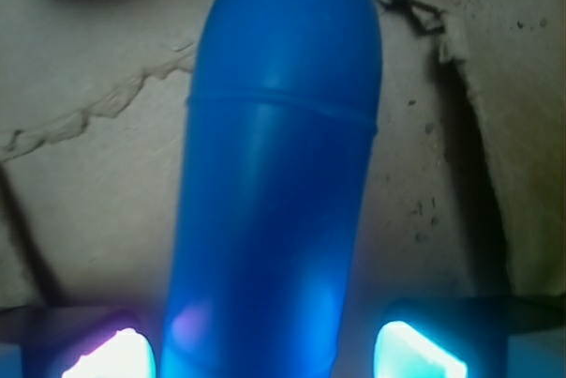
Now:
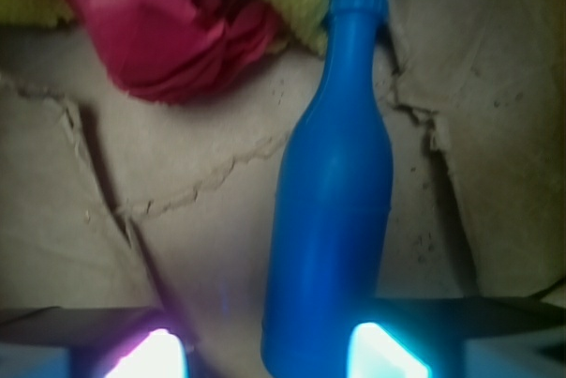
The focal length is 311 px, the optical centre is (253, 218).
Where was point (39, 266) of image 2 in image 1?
out of view
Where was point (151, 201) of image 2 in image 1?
[20, 130]
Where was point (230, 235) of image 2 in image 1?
[135, 189]
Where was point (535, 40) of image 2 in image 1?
out of view
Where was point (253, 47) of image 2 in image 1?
out of view
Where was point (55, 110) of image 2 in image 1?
out of view
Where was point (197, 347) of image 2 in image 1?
hidden
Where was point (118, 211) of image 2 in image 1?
out of view
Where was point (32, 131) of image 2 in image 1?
out of view
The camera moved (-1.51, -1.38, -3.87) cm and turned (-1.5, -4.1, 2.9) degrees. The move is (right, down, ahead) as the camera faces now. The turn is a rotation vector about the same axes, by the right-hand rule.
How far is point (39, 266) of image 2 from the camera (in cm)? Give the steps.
Match in image 1: out of view, so can't triangulate
Estimated depth ≈ 12.1 cm
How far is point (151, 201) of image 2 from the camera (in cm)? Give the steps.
Match in image 1: (20, 130)
Lens distortion: too large to triangulate
Estimated depth ≈ 11.4 cm
